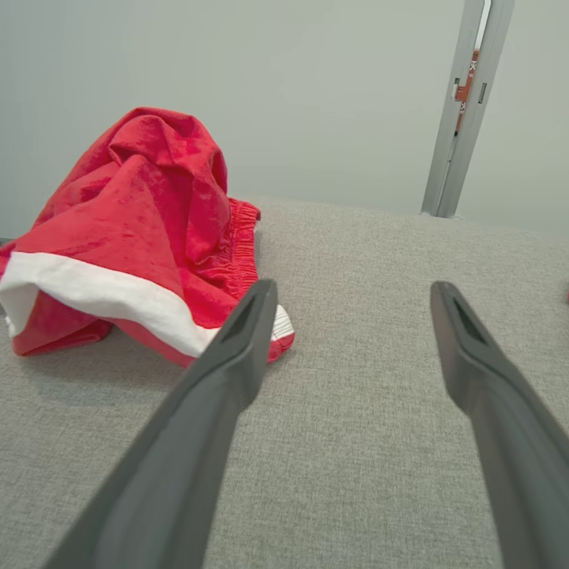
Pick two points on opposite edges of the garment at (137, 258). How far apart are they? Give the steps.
Real size ~ 16.3 cm
Edge pixels: (53, 350), (225, 163)
Apparent size = sqrt((225 - 53)**2 + (350 - 163)**2) = 254 px
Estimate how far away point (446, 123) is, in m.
0.73
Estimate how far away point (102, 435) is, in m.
0.20
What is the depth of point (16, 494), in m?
0.18
